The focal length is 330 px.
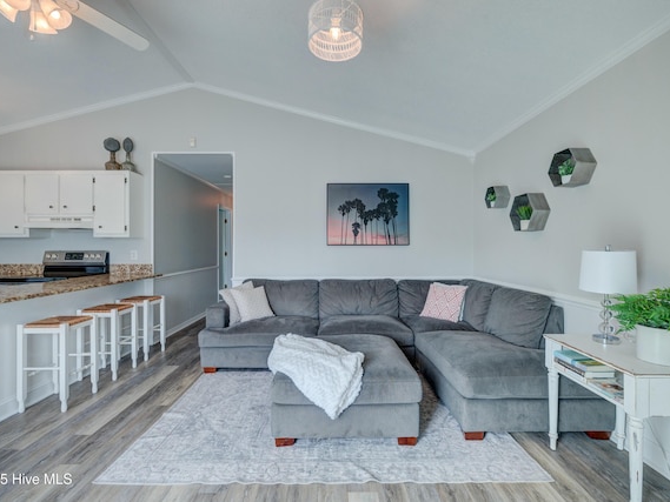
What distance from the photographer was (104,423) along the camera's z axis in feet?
7.57

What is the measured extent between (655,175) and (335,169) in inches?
119

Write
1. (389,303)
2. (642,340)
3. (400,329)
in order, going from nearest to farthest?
(642,340) → (400,329) → (389,303)

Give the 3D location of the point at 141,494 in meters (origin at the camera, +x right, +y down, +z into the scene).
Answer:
(-0.96, 1.21, 1.64)

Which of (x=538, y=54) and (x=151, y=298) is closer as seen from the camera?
(x=538, y=54)

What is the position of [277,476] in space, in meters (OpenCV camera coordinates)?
(-0.31, 1.22, 1.76)

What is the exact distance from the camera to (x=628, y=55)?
1948 millimetres

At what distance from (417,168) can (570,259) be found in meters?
2.15

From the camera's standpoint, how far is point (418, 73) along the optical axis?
2.75 m

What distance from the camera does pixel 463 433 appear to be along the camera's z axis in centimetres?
213

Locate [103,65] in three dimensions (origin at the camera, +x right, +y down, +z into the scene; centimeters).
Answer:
(-241, -194, 344)

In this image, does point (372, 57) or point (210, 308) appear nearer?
point (372, 57)

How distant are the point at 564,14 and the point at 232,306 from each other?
350cm

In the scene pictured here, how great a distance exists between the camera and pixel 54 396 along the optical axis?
2755 mm

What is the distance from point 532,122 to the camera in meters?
2.90

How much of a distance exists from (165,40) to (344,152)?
217cm

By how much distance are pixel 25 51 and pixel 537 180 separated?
15.8ft

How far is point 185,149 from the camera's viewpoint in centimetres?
418

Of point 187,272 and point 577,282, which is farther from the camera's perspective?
point 187,272

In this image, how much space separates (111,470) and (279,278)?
259cm

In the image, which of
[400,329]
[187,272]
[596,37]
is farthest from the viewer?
[187,272]

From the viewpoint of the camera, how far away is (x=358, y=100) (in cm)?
351

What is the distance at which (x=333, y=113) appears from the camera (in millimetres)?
4005
